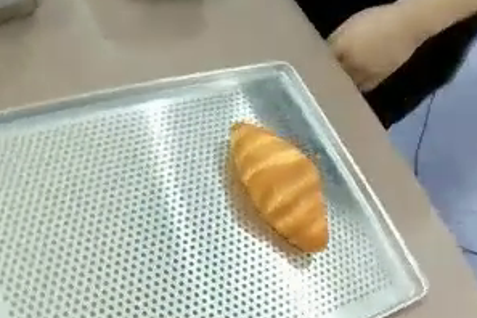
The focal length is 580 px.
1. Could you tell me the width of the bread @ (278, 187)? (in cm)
6.7 cm.
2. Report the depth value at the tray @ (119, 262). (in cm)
48.4 cm.
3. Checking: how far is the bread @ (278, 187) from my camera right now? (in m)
0.516 m.
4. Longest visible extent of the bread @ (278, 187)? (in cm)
13.9 cm.
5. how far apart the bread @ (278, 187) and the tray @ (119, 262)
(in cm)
15.6 cm.
